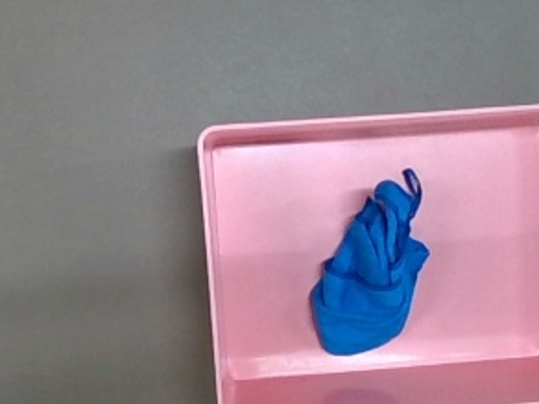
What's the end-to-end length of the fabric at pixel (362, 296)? 17.3 cm.
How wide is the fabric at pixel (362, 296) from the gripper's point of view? 7.2 cm.
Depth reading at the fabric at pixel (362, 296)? 62.9 cm.
